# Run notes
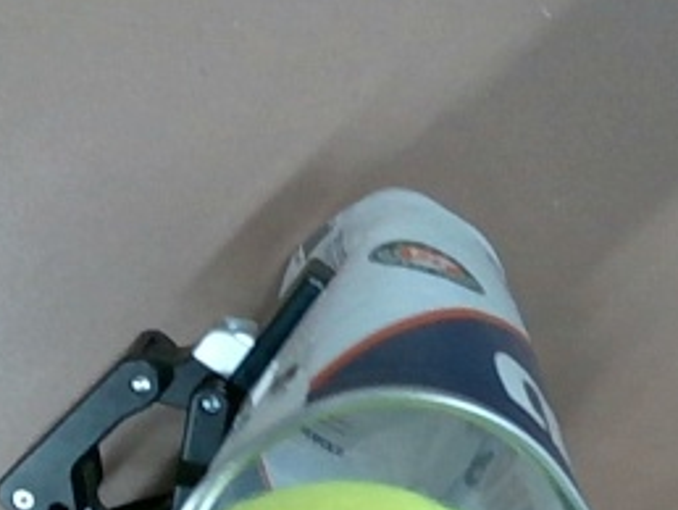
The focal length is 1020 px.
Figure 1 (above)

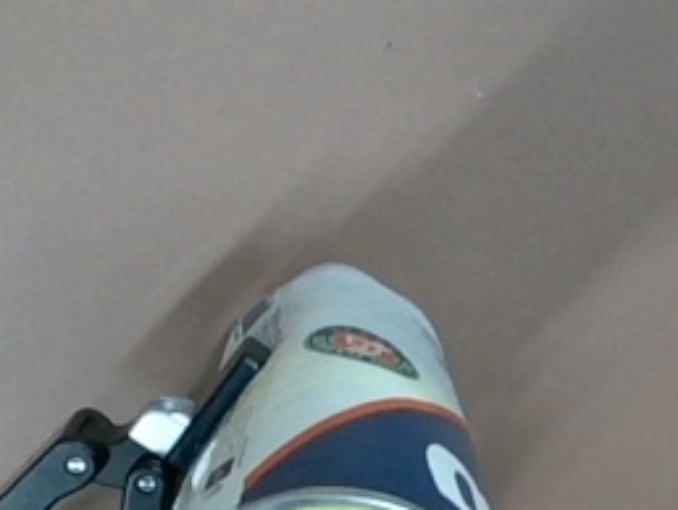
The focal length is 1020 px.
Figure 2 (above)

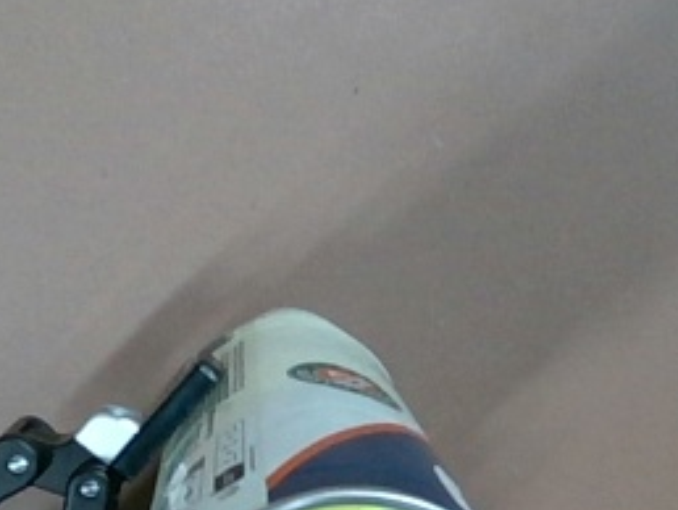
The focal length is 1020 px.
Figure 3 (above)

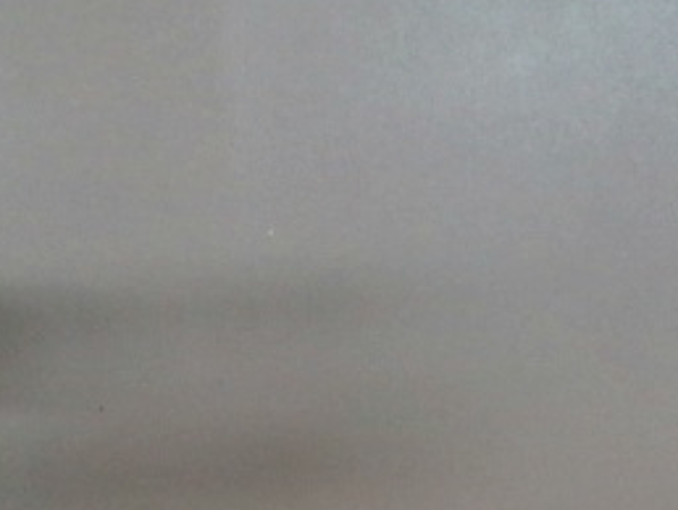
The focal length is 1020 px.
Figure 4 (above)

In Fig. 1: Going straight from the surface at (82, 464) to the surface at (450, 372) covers 149 mm.
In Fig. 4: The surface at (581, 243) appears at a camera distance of 601 mm.
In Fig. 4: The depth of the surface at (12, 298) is 634 mm.
